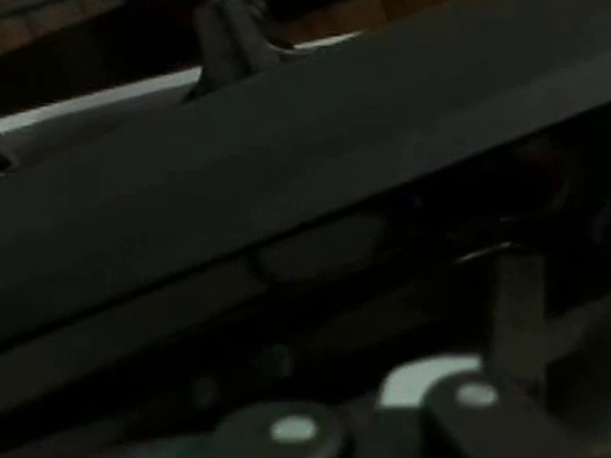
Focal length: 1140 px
What's the camera depth reading for the spot at (39, 86)?

approximately 115.6 centimetres

how much behind the spot at (169, 242) is the spot at (49, 83)

approximately 89.0 centimetres

What's the 3D distance the spot at (70, 159) to the spot at (290, 351)?

approximately 7.2 centimetres

What's the distance to the spot at (547, 114) from the camera position?

approximately 25.2 centimetres

What depth does the camera see the spot at (251, 22) at?

approximately 34.1 centimetres

How far back from the lens is the spot at (70, 159)?

approximately 27.0 centimetres

Give an estimate of the distance between the spot at (49, 83) and the spot at (39, 86).

approximately 1.0 centimetres

